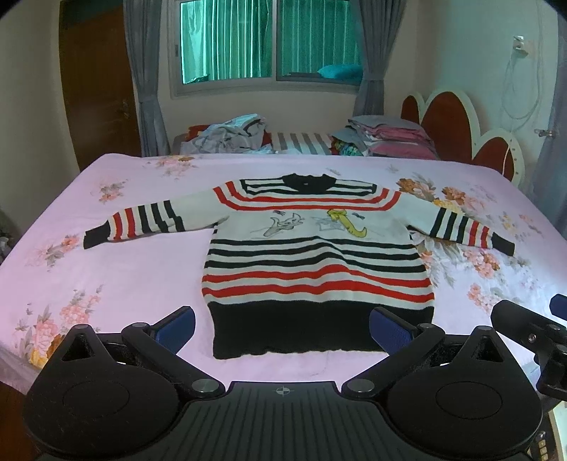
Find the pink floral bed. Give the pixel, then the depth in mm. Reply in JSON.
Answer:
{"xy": [106, 277], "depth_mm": 439}

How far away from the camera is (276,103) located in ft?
6.506

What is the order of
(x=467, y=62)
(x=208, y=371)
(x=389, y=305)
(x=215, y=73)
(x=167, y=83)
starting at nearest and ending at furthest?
1. (x=208, y=371)
2. (x=389, y=305)
3. (x=467, y=62)
4. (x=167, y=83)
5. (x=215, y=73)

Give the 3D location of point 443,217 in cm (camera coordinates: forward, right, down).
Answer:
(62.1, 42.9, -7.6)

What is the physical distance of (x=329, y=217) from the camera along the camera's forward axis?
0.612m

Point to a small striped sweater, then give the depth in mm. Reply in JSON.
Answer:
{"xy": [315, 262], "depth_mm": 480}

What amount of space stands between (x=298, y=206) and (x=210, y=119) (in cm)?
180.3

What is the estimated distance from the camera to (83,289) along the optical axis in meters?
0.408

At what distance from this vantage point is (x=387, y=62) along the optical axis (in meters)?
1.725

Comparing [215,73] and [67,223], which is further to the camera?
[215,73]

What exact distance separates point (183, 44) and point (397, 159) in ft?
6.590

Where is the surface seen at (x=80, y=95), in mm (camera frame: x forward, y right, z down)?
(1615, -1914, -1413)

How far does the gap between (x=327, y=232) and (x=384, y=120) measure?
126.4 centimetres

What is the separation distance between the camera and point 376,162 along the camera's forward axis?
90.6 cm

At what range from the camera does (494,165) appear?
1.021 metres

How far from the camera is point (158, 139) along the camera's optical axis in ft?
6.370

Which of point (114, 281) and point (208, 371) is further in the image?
point (114, 281)

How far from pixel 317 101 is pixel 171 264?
203.0 centimetres

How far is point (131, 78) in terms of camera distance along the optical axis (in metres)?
1.635
